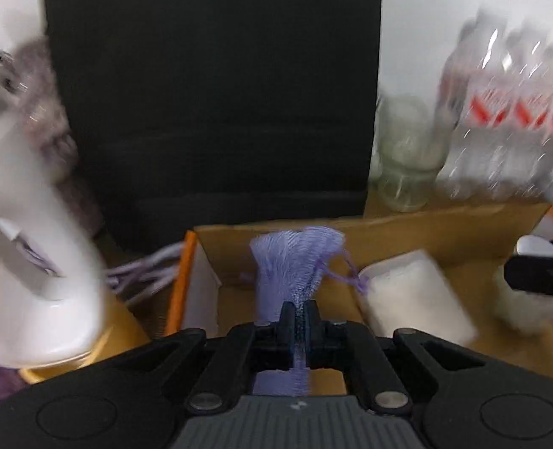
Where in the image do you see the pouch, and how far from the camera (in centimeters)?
[296,264], 16.2 centimeters

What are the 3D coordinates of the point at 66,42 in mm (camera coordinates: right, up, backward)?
(-166, 140, -175)

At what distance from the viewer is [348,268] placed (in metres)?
0.250

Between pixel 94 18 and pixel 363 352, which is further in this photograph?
pixel 94 18

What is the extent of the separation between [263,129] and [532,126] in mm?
296

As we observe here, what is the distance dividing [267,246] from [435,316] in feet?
0.426

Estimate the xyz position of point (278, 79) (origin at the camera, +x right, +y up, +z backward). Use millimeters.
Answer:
(0, 99, -200)

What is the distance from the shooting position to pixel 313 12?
0.166 m

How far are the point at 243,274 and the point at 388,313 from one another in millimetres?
121

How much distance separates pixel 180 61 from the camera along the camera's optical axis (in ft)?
0.638

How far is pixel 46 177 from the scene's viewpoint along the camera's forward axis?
126mm

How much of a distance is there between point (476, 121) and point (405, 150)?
3.41 inches

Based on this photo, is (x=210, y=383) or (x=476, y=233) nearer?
(x=210, y=383)

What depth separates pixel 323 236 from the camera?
17.0 cm

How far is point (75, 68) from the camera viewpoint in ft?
0.627

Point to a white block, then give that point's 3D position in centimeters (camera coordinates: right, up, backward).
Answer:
[412, 298], at (9.6, -5.2, -20.6)

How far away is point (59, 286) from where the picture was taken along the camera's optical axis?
16.7cm

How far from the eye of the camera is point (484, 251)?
25.4 cm

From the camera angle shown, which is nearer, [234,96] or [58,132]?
[234,96]
